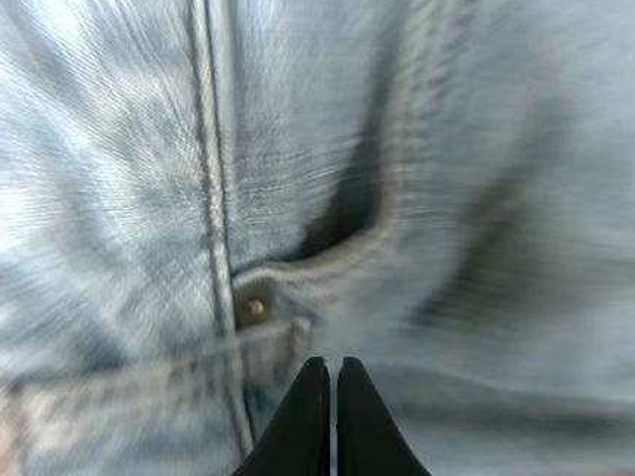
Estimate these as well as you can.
Q1. What side-to-side motion aligns the claw with the denim at (460, 142)?
Options: left by 1.4 inches | right by 1.4 inches
A1. right by 1.4 inches

Q2. How much do I need to move up or down, in my own frame, to center the gripper on the denim at (460, 142)?
Options: up by 1.2 inches | down by 1.2 inches
A2. up by 1.2 inches

Q3. The denim at (460, 142): how far in front of the fingers, along the direction the hand points?
Options: 5.2 inches | 2.4 inches
A3. 2.4 inches

